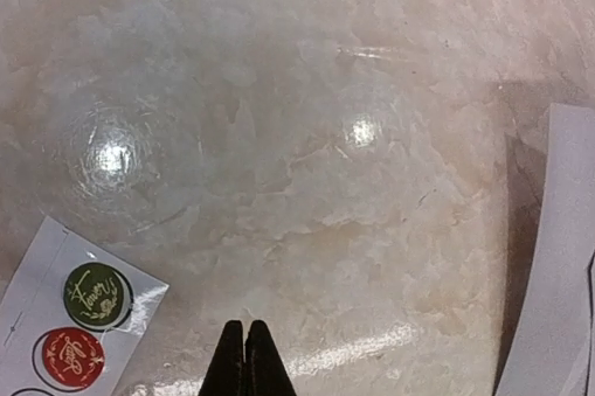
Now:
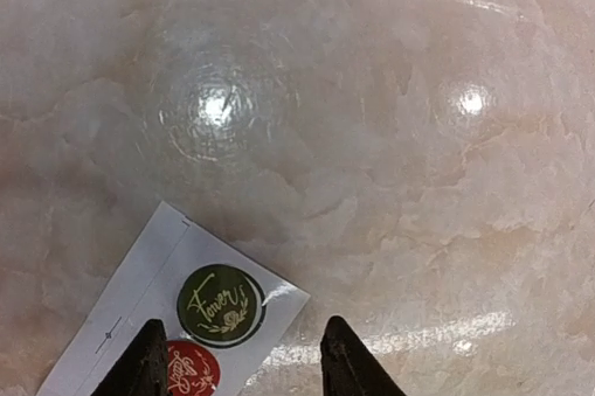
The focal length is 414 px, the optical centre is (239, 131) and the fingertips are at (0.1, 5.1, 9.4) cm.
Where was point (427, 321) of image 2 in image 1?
[273, 304]
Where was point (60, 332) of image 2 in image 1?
out of view
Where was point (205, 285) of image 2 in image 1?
[84, 280]
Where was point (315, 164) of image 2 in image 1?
[161, 181]
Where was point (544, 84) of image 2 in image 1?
[364, 104]
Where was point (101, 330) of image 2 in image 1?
[6, 324]
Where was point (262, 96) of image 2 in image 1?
[119, 130]
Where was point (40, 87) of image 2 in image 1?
out of view
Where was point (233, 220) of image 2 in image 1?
[101, 227]
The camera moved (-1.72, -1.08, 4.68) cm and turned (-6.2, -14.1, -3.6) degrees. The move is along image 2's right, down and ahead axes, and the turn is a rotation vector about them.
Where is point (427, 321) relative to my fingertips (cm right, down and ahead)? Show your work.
Match in image 1: (273, 304)
Lens distortion: too large to triangulate
Depth ~ 14.6 cm
Right of the camera ~ 7.7 cm
Down from the camera ~ 7.8 cm
From the fingertips = (right, down, depth) - fingertips = (7.7, 7.8, 14.6) - (0.1, 5.1, 9.4) = (7.6, 2.7, 5.2) cm
Between the fingers? no
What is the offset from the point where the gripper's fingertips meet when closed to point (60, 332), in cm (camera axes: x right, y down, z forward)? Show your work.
Match in image 1: out of view, so can't triangulate
Depth ~ 14.2 cm
Right of the camera ~ -7.2 cm
Down from the camera ~ 8.1 cm
From the fingertips = (right, down, depth) - fingertips = (-7.2, 8.1, 14.2) - (0.1, 5.1, 9.4) = (-7.3, 3.0, 4.8) cm
Between the fingers? no
